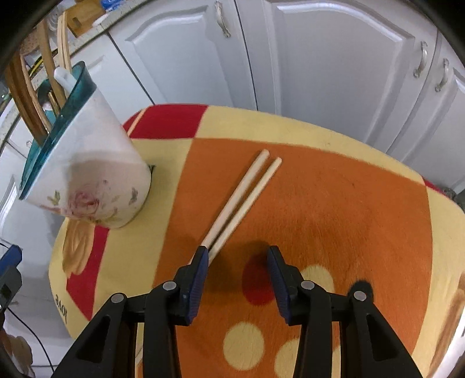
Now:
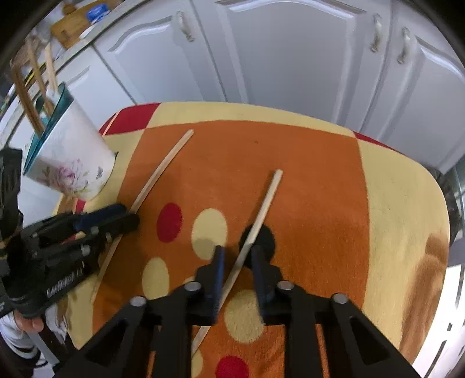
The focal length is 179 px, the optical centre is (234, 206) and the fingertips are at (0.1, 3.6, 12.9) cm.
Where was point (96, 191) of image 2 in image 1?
[128, 218]
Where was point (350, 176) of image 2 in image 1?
[423, 227]
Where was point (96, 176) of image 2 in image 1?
[129, 201]
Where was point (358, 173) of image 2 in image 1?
[428, 222]
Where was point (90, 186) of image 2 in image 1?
[120, 214]
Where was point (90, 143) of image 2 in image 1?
[120, 155]
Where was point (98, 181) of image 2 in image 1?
[131, 207]
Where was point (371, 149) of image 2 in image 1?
[434, 197]
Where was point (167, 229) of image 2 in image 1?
[259, 287]
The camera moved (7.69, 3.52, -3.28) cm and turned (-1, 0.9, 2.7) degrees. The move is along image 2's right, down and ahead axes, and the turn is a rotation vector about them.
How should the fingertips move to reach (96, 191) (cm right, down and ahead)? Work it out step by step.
In image 1: (128, 218)
Lens distortion: too large to triangulate
Depth ~ 19.1 cm
Right of the camera ~ -18.7 cm
Down from the camera ~ -2.1 cm
From the fingertips = (right, down, depth) - fingertips = (-18.7, -2.1, 19.1) - (0.1, 3.6, 12.9) = (-18.8, -5.7, 6.2) cm
Between the fingers? no
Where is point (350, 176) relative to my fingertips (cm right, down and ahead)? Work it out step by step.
In image 1: (423, 227)
Lens distortion: too large to triangulate
Depth ~ 13.0 cm
Right of the camera ~ 10.1 cm
Down from the camera ~ -2.6 cm
From the fingertips = (right, down, depth) - fingertips = (10.1, -2.6, 13.0) - (0.1, 3.6, 12.9) = (10.0, -6.2, 0.1) cm
Between the fingers? no
